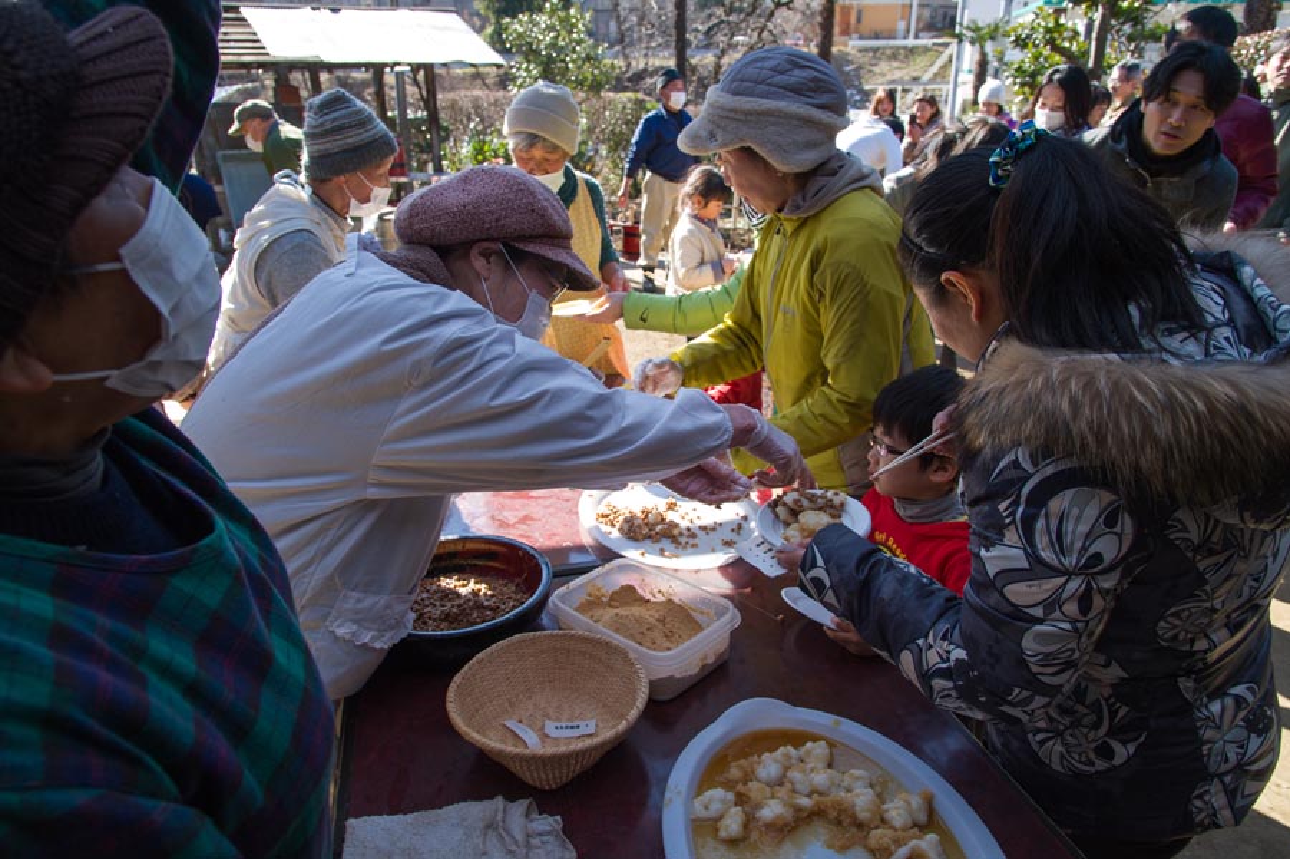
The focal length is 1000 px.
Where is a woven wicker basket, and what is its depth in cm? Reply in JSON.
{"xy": [548, 696], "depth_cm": 111.9}
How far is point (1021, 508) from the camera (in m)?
0.864
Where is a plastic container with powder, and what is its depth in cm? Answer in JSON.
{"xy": [652, 621], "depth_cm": 121.3}
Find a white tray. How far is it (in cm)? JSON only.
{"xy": [674, 557], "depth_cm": 149.3}
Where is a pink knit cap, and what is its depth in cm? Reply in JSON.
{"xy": [493, 217], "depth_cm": 120.8}
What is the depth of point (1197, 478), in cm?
82.2
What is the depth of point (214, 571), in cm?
71.9
